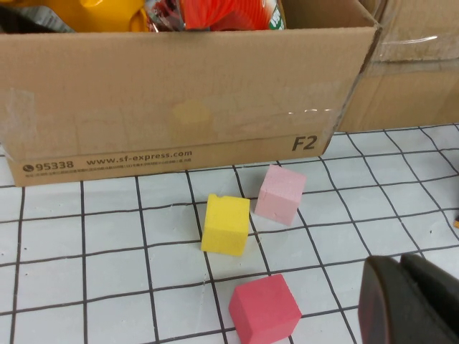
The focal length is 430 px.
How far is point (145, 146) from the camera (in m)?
0.40
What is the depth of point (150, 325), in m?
0.33
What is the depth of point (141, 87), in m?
0.34
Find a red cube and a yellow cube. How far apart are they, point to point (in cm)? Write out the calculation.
Red cube: at (265, 313), depth ≈ 31.1 cm
Yellow cube: at (225, 234), depth ≈ 36.3 cm
Gap in the image plane ≈ 5.7 cm
Depth gap = 36.3 − 31.1 = 5.2 cm
Distance = √(gap in the image plane² + depth gap²) = √(5.7² + 5.2²) = 7.7 cm
